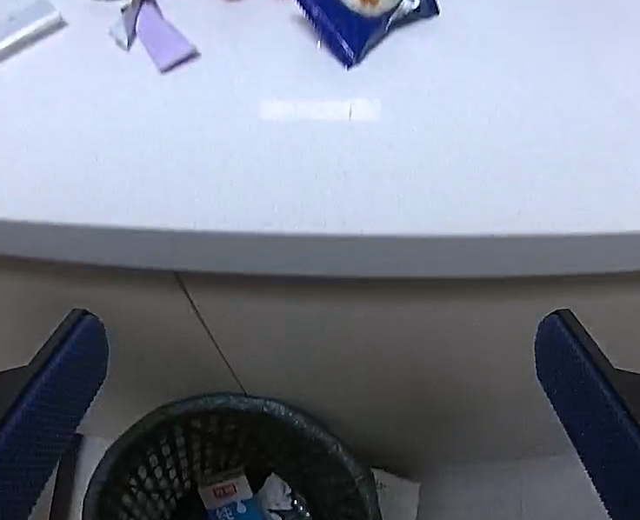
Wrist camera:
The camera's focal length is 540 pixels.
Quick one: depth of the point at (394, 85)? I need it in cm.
~28.3 cm.
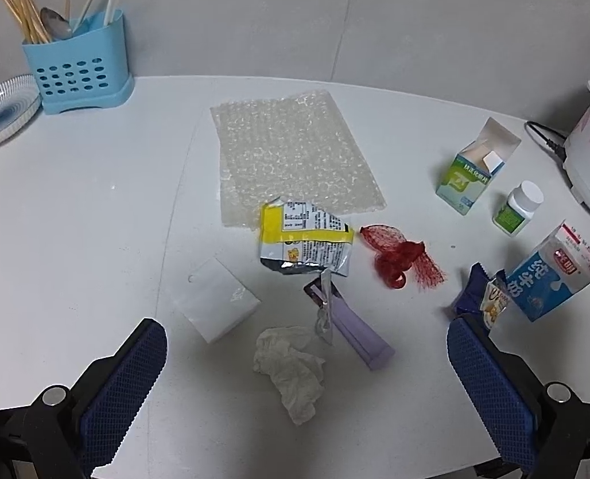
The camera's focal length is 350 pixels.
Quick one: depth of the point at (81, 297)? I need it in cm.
~30.1 cm.
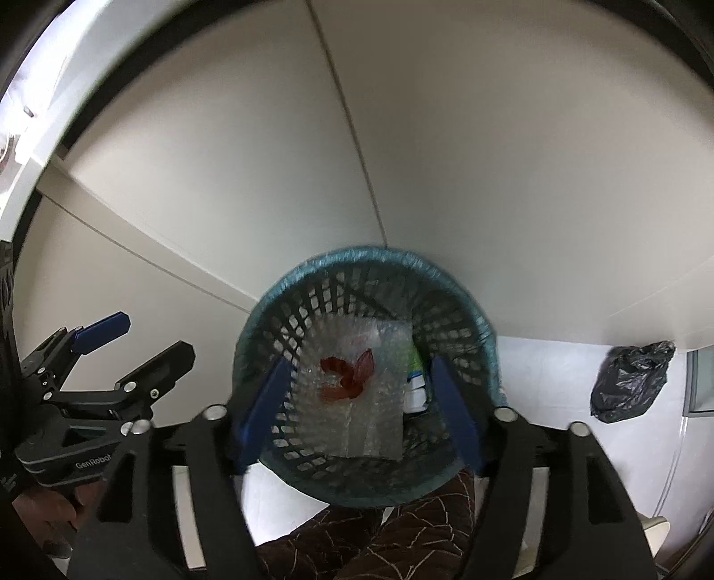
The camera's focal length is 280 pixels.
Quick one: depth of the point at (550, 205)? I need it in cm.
~15.9 cm.
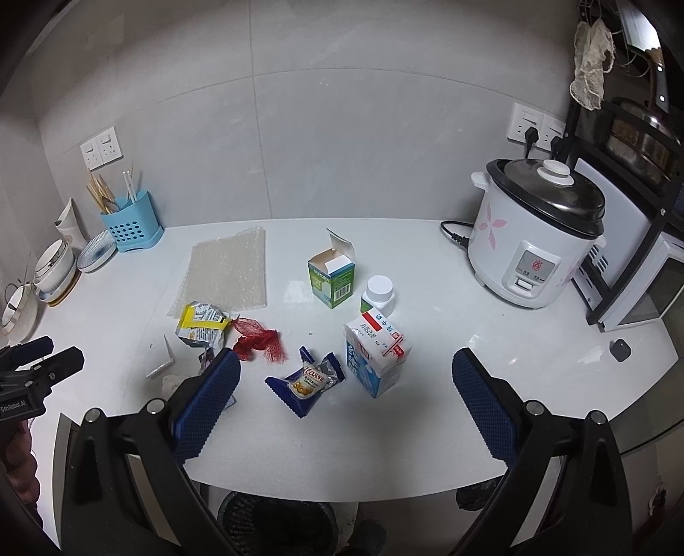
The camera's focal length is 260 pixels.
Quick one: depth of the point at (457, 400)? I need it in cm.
~31.5 cm.
